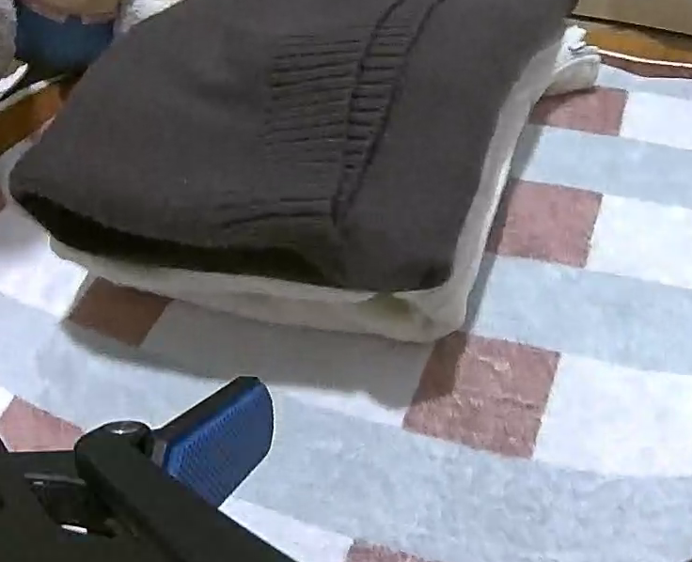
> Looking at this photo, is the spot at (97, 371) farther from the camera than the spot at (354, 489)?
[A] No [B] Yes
[B] Yes
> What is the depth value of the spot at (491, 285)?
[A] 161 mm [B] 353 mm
[B] 353 mm
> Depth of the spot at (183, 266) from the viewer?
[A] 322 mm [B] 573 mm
[A] 322 mm
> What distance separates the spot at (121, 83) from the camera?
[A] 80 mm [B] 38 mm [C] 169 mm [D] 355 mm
[D] 355 mm
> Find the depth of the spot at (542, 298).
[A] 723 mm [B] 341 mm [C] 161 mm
[B] 341 mm
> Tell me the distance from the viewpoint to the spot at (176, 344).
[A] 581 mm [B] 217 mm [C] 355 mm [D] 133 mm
[C] 355 mm
